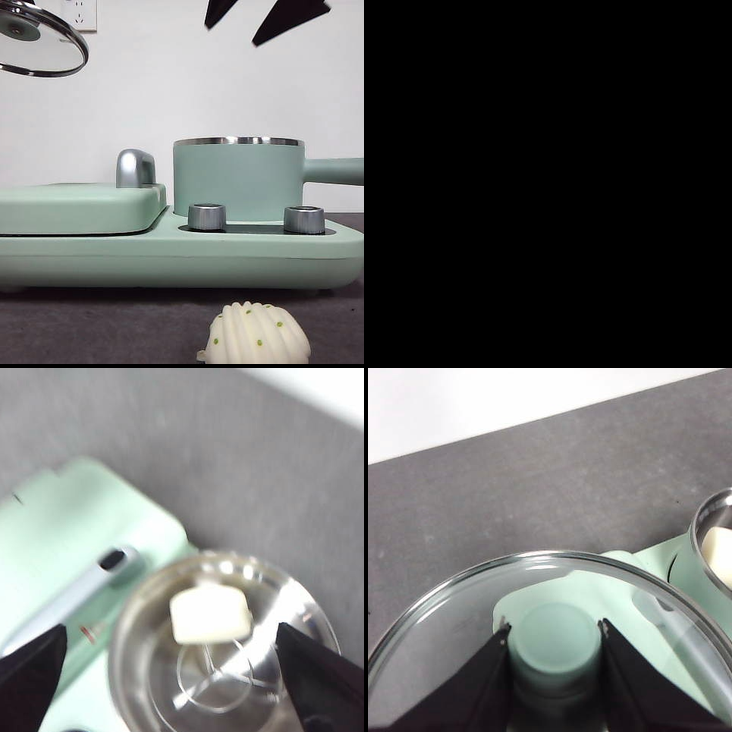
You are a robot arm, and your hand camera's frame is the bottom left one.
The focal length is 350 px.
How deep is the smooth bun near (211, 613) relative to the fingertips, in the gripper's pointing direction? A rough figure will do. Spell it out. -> twelve centimetres
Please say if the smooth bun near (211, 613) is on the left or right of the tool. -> right
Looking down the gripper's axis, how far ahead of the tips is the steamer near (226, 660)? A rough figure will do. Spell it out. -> thirteen centimetres
